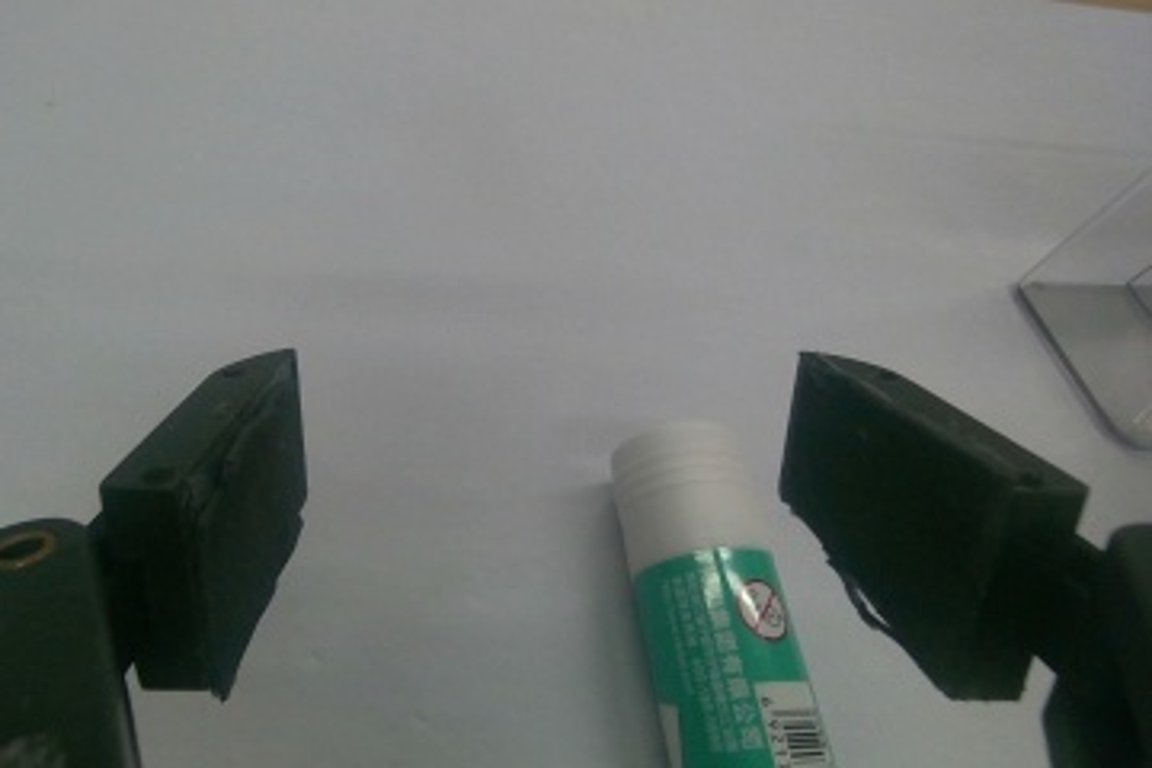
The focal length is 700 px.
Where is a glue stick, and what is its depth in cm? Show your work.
Location: (731, 676)
Endpoints: (643, 626), (779, 587)
Apparent size = √((779 − 643)² + (626 − 587)²) = 141 px
Real size ≈ 2.4 cm
Distance from the camera = focal length × real size ÷ apparent size = 700 × 2.4 ÷ 141 = 11.9 cm
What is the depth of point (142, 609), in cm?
7.1
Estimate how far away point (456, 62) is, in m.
0.233
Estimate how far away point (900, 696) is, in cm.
13.7
